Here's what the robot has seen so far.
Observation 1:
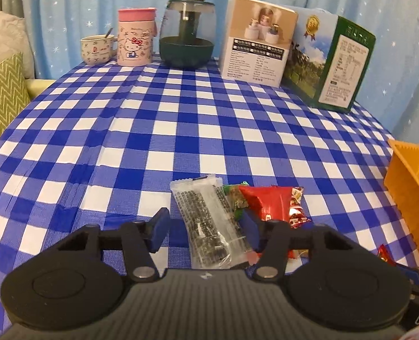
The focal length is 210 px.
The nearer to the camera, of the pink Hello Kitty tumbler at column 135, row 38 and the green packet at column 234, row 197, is the green packet.
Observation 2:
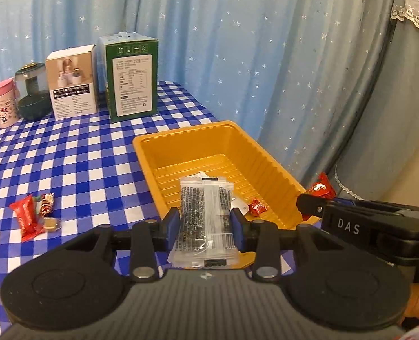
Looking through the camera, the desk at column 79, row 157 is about 0.383 m away.
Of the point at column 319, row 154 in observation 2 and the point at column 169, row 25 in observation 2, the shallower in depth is the point at column 169, row 25 in observation 2.
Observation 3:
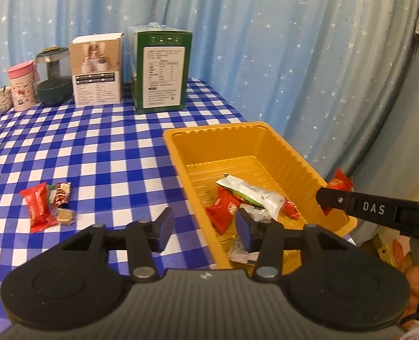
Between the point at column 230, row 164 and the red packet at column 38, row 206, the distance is 0.342 m.
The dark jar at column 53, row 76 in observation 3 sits 0.440 m from the camera.
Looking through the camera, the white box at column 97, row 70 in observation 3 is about 0.439 m away.
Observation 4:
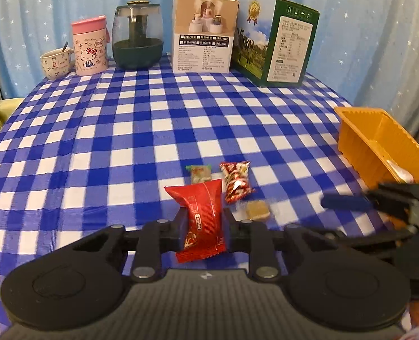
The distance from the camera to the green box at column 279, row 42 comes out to 0.356 m.
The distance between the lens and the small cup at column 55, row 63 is 0.357 m.
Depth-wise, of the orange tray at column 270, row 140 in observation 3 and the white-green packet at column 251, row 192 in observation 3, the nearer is the white-green packet.
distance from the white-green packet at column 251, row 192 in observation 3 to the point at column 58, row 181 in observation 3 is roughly 0.325 m
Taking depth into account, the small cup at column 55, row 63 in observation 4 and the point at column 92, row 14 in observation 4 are 0.358 m apart.
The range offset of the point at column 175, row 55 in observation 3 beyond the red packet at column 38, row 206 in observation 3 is 0.199 m.
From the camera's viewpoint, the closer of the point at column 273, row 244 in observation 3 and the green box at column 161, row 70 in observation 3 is the point at column 273, row 244 in observation 3.
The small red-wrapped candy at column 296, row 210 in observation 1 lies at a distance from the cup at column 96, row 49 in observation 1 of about 0.508 m.
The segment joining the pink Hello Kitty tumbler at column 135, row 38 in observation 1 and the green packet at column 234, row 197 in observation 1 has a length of 0.412 m.
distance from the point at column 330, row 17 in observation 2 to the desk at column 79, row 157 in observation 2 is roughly 1.090 m
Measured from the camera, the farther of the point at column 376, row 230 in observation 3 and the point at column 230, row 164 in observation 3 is the point at column 376, row 230 in observation 3.
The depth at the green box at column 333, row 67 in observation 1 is 0.321 m.
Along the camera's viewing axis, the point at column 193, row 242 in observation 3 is 0.273 m out.
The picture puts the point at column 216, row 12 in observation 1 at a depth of 0.571 m.
